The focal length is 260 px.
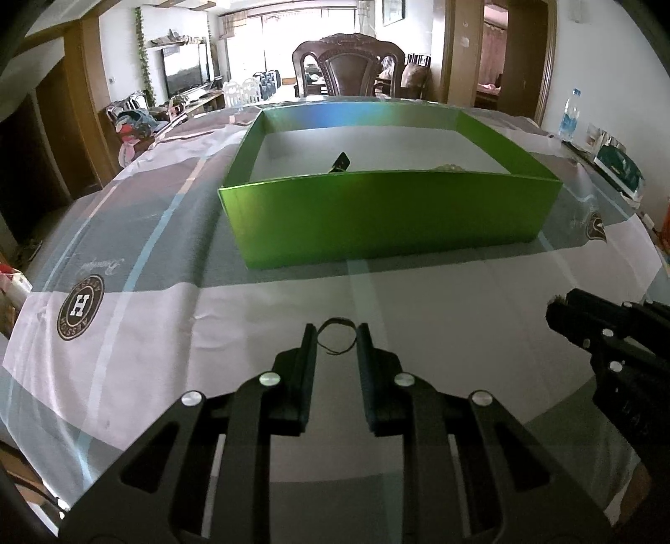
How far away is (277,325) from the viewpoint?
0.159m

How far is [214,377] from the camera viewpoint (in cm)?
13.3

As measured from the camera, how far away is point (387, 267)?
19.2cm

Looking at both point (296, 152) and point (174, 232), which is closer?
point (174, 232)

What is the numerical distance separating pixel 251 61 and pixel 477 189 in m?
6.124

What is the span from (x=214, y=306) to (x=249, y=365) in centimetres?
5.5

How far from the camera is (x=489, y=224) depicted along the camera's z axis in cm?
18.3

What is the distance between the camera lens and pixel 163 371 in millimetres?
131

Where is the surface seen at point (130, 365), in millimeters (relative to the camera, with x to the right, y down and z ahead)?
(-148, 72, 131)

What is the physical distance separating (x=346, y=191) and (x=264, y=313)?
0.311ft

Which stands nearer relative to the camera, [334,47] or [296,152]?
[296,152]

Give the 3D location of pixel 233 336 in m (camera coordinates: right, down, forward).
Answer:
(-0.066, 0.046, 0.154)

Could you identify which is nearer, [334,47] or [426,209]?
[426,209]

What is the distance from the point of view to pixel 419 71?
1951 mm

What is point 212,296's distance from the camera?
175 millimetres

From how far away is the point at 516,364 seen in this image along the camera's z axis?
130mm

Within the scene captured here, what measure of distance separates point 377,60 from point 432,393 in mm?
1134

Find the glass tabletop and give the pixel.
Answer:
(418, 301)
